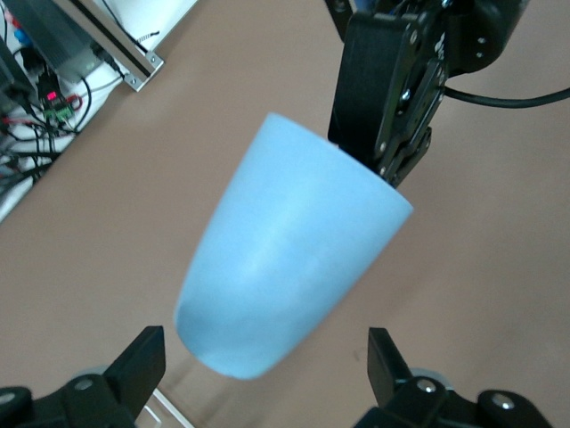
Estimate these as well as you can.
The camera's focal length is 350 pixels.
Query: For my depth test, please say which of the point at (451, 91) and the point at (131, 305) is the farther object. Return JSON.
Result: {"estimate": "point at (131, 305)"}
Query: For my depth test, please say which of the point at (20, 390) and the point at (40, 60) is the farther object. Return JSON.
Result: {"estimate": "point at (40, 60)"}
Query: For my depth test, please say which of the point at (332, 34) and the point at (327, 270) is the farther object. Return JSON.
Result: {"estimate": "point at (332, 34)"}
